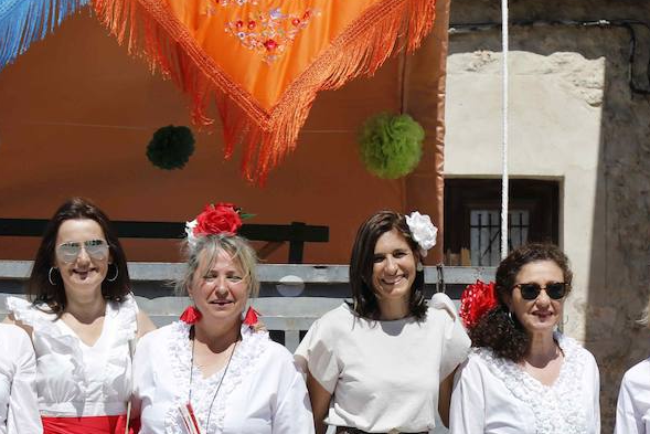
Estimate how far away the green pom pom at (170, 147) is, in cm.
765.2
